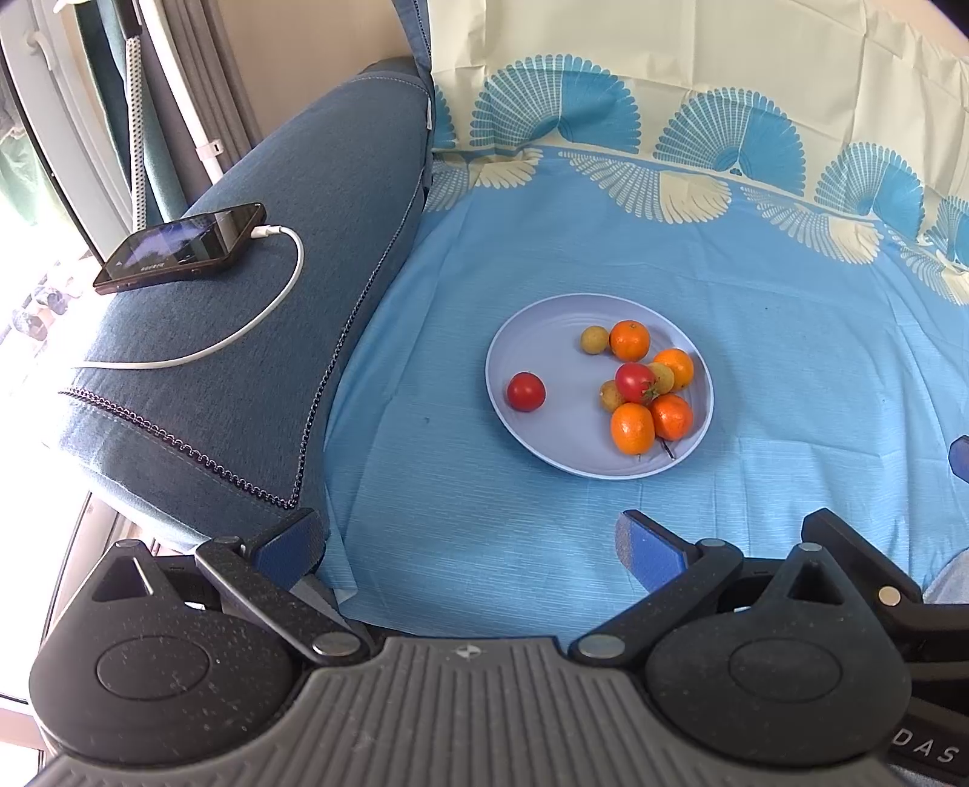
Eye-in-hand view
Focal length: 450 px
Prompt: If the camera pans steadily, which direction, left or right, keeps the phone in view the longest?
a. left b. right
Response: a. left

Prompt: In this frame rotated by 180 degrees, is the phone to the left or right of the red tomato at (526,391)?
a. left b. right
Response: b. right

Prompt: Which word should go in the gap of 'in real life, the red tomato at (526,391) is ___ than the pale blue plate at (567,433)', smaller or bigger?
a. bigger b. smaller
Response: b. smaller

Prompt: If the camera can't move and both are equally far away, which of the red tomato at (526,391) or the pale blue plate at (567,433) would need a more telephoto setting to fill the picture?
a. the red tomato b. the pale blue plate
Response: a. the red tomato

